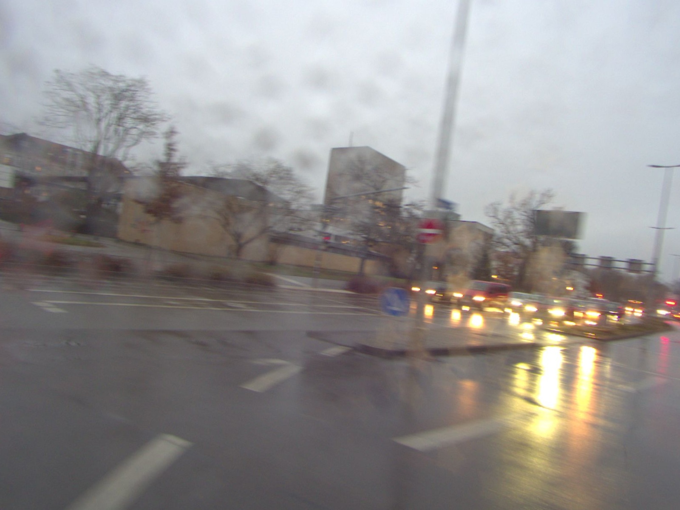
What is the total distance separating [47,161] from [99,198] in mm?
10682

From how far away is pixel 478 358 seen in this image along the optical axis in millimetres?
8917

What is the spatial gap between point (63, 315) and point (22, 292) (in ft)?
8.46

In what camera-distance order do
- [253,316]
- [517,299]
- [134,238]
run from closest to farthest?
[253,316] → [517,299] → [134,238]

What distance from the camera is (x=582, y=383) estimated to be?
771 centimetres

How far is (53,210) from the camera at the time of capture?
4349 cm

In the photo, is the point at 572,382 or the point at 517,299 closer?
the point at 572,382

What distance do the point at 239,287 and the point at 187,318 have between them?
1187 cm

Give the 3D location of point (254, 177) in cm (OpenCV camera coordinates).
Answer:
(-546, -477, 2703)

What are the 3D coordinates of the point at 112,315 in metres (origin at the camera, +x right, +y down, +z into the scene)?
(-4.42, 1.15, 8.25)

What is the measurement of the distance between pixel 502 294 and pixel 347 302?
22.0m

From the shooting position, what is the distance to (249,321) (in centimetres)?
1004

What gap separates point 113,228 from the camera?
46647mm

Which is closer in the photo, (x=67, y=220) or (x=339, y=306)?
(x=339, y=306)

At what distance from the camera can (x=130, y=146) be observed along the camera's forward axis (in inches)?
1854

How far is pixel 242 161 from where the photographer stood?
29843mm

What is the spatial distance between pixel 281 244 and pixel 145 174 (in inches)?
857

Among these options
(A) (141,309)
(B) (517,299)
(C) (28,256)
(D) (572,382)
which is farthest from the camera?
(B) (517,299)

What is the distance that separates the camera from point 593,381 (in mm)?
7942

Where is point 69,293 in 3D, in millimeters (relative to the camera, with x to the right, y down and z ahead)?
(-6573, 918, 10327)

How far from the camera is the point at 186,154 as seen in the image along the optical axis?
18767mm

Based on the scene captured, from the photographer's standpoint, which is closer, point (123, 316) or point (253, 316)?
point (123, 316)

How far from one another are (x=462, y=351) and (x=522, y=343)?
3213 millimetres
